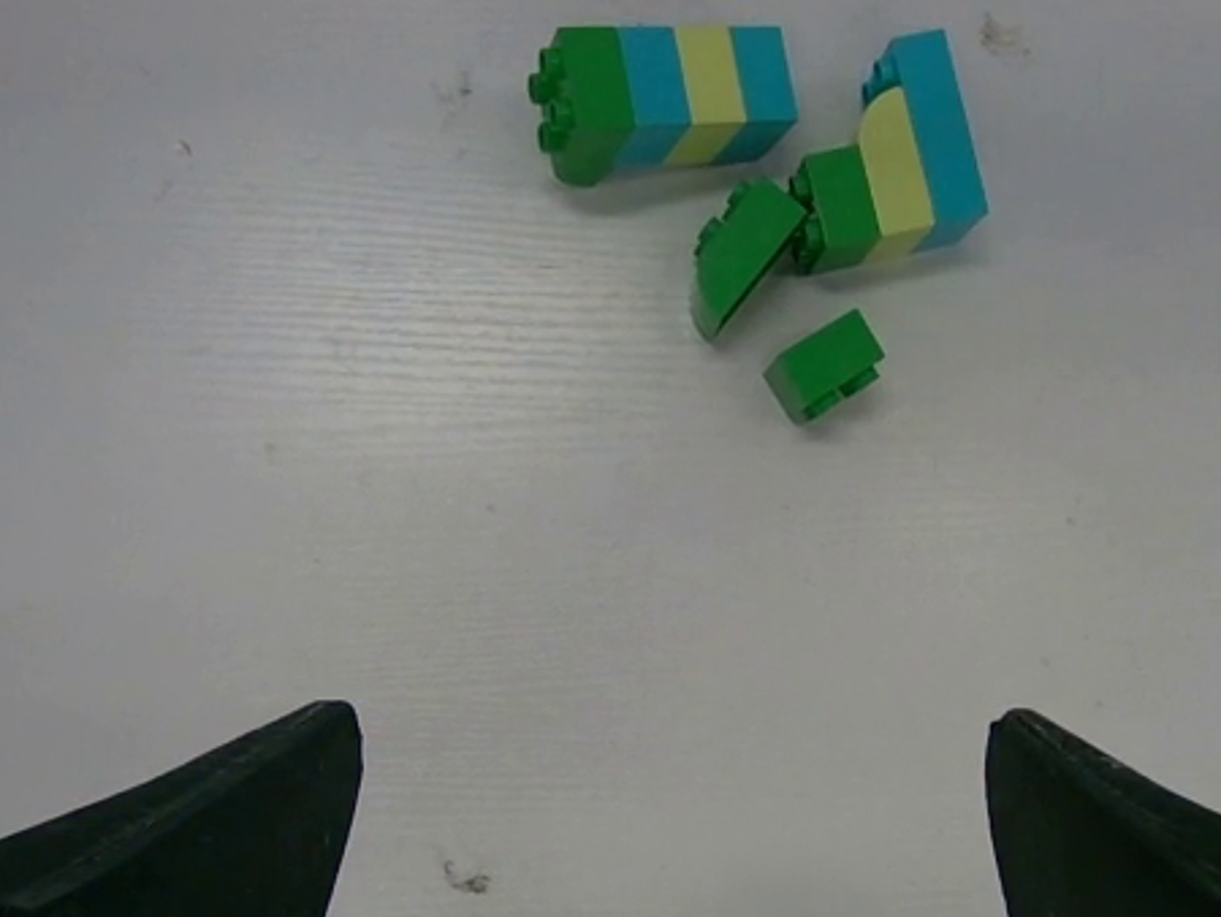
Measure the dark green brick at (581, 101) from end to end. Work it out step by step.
True size ≈ 4.8 cm
Edges: (569, 29), (595, 181)
Apparent size = √((595 - 569)² + (181 - 29)²) = 154 px
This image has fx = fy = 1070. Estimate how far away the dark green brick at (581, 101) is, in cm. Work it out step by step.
Depth = focal length · true size / apparent size = 1070 · 4.8 / 154 = 33.4 cm
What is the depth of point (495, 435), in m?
0.365
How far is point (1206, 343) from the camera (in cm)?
39.0
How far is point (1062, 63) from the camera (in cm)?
38.3
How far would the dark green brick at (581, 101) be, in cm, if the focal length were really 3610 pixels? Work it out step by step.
Depth = focal length · true size / apparent size = 3610 · 4.8 / 154 = 112.5 cm
